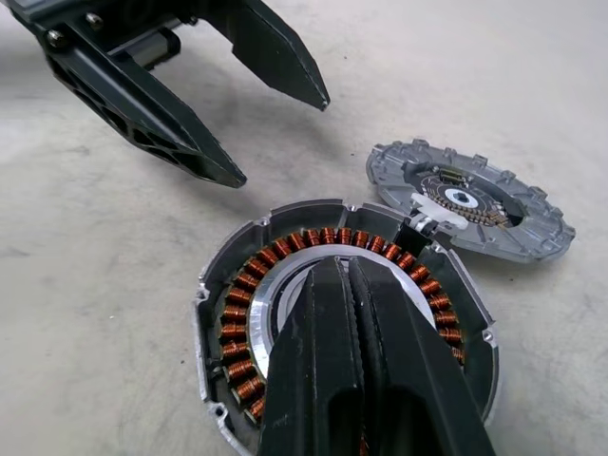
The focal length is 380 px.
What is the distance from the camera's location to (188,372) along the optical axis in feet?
0.395

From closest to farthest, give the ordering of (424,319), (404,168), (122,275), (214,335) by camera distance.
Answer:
1. (424,319)
2. (214,335)
3. (122,275)
4. (404,168)

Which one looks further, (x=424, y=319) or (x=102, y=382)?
(x=102, y=382)

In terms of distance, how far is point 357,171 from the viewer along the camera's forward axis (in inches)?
7.40

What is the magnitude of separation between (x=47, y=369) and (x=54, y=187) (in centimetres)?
8.1

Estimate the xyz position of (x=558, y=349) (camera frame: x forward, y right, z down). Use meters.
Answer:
(0.137, 0.096, 0.045)

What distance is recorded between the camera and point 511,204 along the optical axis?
0.547 feet

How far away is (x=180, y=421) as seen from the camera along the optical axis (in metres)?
0.112

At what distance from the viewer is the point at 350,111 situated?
219 millimetres

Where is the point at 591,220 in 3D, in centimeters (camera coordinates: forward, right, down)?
(18.1, 14.3, -0.4)

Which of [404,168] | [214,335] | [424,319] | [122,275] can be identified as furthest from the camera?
[404,168]

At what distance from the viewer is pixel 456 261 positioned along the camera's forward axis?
4.98 inches

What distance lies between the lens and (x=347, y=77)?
0.795ft

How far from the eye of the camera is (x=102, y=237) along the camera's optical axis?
5.80 inches

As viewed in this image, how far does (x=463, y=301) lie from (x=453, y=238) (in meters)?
0.022

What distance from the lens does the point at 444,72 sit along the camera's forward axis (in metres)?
0.260

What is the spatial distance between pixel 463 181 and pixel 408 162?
28 mm

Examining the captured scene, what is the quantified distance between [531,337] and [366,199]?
0.086 metres

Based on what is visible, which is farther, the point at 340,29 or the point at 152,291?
the point at 340,29

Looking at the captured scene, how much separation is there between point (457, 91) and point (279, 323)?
21.1 centimetres

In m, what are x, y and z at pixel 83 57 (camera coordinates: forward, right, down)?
(0.126, -0.074, -0.059)

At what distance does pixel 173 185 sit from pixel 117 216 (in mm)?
27

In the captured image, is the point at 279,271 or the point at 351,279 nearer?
the point at 351,279
